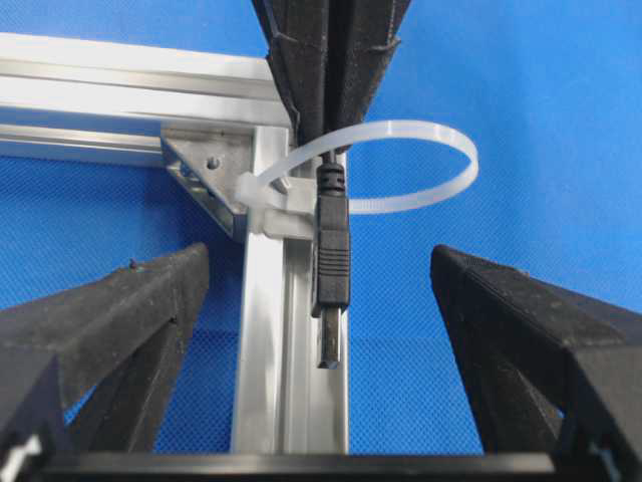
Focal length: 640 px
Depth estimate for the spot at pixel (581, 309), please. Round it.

Roughly 4 inches from the viewpoint.

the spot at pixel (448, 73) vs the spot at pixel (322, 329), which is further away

The spot at pixel (448, 73) lies farther out.

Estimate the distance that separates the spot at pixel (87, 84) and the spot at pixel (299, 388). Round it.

approx 5 inches

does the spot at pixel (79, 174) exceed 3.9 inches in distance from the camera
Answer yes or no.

yes

